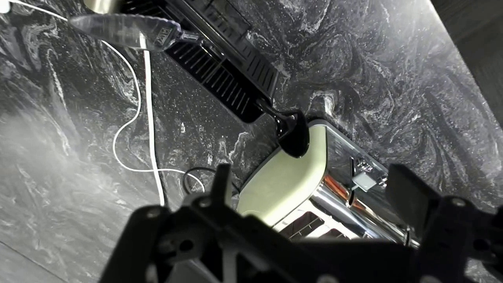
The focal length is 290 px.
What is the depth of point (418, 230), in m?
0.13
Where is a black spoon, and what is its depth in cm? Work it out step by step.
Position in the image: (292, 130)
Edges: (276, 129), (303, 114)
Size in pixels = √((303 − 276)² + (129 − 114)²) = 31 px
Real size ≈ 4.2 cm
Depth = focal length × real size ÷ size in pixels = 290 × 4.2 ÷ 31 = 39.3 cm
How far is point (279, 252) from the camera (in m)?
0.08
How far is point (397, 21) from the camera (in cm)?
43.3
